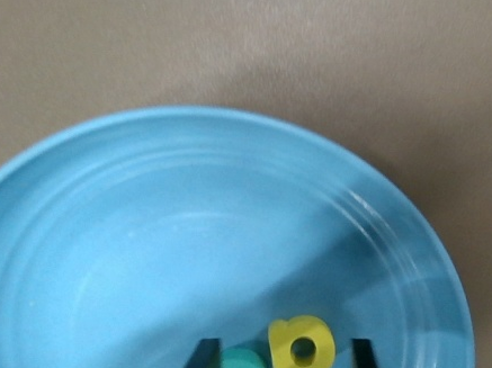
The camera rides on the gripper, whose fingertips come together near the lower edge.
The displacement from the fingertips to the blue plate at (117, 259) in the end-effector frame is 6 centimetres left, 4 centimetres up and 0 centimetres forward.
